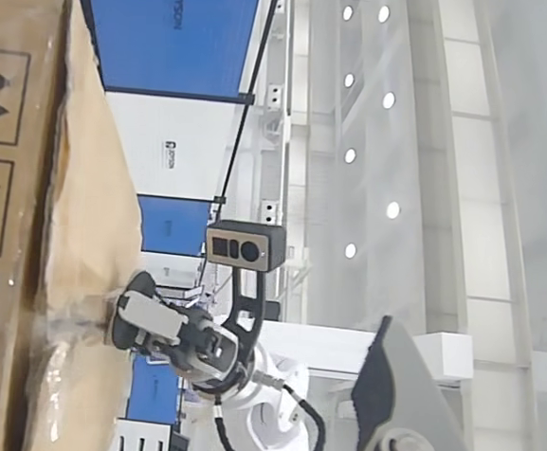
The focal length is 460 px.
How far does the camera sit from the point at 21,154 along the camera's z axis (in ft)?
0.451

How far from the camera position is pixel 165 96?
3060 mm

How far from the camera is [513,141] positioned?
18.419 ft

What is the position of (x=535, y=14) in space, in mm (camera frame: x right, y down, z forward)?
(2546, -2066, 5414)

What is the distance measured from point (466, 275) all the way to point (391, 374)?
545.7cm

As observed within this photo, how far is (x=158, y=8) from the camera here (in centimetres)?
252.7

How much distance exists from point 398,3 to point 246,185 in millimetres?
2730

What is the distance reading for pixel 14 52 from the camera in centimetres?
14.2

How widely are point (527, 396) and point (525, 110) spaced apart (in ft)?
9.646

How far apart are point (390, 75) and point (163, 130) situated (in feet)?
11.972

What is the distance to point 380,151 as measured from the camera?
5982 mm

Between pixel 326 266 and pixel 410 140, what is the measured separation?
5.877ft

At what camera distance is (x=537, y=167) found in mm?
5340

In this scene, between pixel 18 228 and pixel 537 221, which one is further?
pixel 537 221

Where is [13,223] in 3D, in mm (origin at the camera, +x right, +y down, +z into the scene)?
(-82, -2, 133)

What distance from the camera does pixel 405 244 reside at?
5.651m

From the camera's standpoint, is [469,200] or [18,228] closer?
[18,228]

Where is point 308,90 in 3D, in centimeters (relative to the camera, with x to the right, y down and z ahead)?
(42.4, -178.3, 672.5)

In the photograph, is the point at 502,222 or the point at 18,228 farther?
the point at 502,222

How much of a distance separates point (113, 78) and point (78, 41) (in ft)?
10.066

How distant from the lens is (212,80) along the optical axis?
9.693ft
